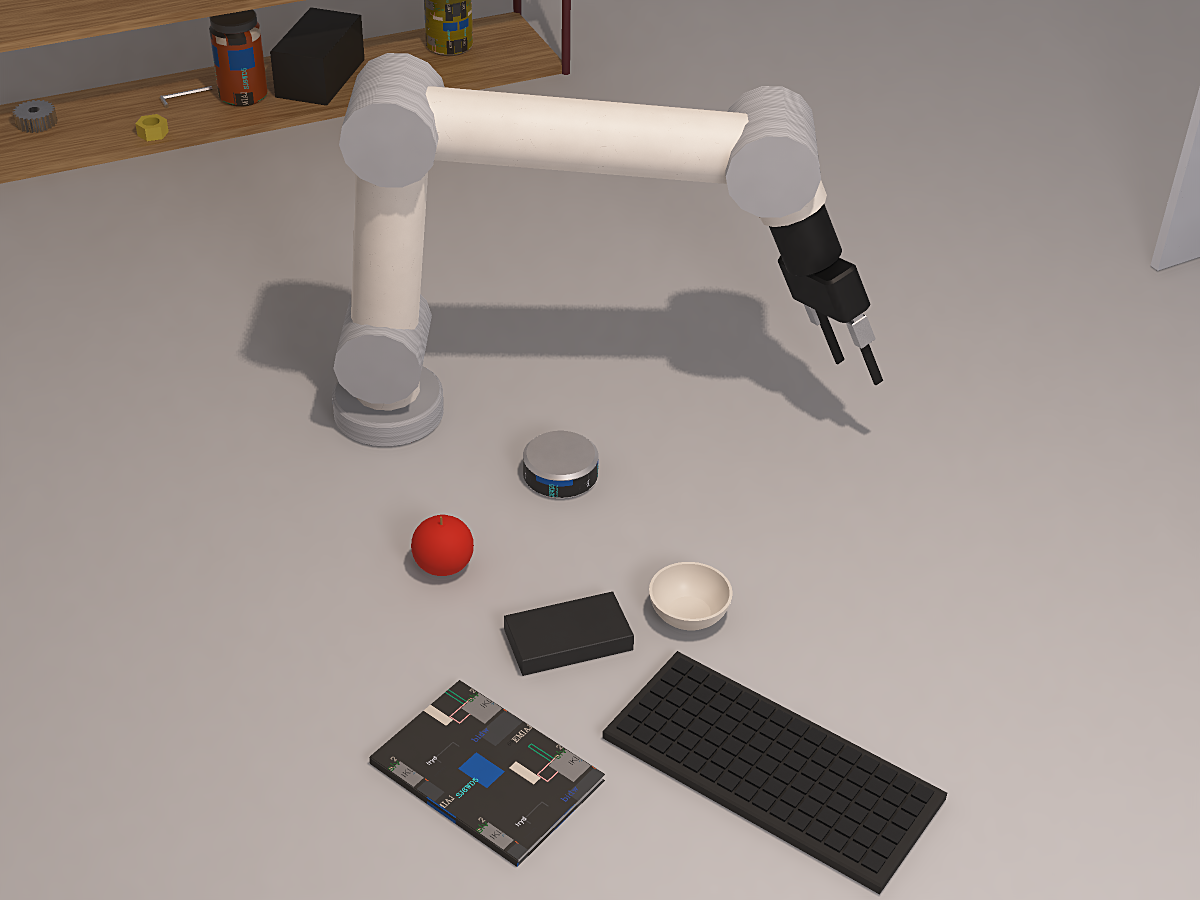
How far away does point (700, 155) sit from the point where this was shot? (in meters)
1.76 m
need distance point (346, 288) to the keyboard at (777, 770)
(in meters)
0.94 m
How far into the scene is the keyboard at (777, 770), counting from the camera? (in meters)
1.59 m
